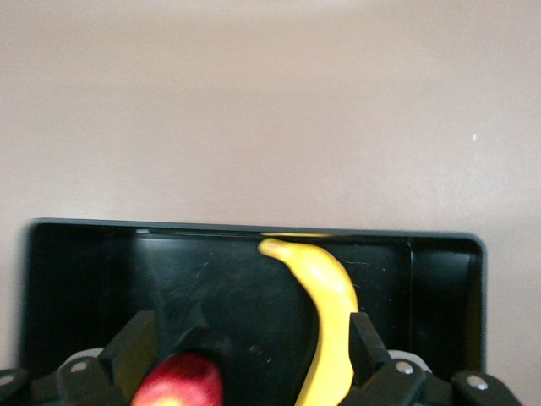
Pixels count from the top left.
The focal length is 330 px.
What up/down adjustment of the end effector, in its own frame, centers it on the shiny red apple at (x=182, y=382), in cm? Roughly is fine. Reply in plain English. You'd move 8 centimeters down.
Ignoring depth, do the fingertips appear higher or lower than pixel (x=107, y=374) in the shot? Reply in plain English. The fingertips are higher in the shot.
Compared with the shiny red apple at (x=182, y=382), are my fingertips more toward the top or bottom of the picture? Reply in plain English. The fingertips are nearer the top of the picture than the shiny red apple at (x=182, y=382).
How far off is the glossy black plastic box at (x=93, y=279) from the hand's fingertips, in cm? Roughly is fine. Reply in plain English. Something like 21 centimeters.
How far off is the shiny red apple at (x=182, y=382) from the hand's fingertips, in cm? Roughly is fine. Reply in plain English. Something like 13 centimeters.
